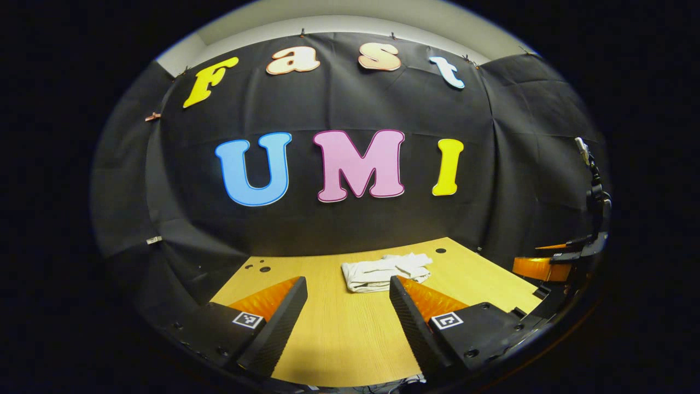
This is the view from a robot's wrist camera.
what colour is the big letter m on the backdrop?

pink

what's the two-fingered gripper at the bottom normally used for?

it's used for grasping and moving objects.

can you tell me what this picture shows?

a fisheye view of a gripper over a wooden table with some folded white fabric on it, in front of a dark curtain with colourful letters.

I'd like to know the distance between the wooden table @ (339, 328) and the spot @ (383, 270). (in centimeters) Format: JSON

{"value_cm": 33.1}

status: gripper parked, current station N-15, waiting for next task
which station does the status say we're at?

station N-15

